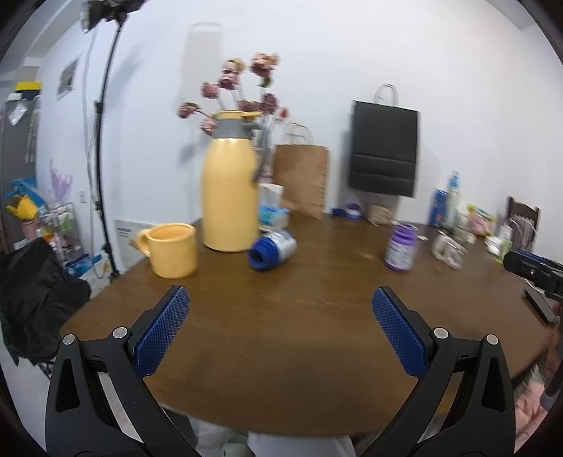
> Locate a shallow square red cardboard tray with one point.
not in the image
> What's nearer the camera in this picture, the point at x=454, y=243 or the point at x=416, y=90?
point at x=454, y=243
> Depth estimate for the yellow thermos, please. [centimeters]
42.7
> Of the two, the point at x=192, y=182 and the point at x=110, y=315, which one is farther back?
point at x=192, y=182
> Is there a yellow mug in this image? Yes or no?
yes
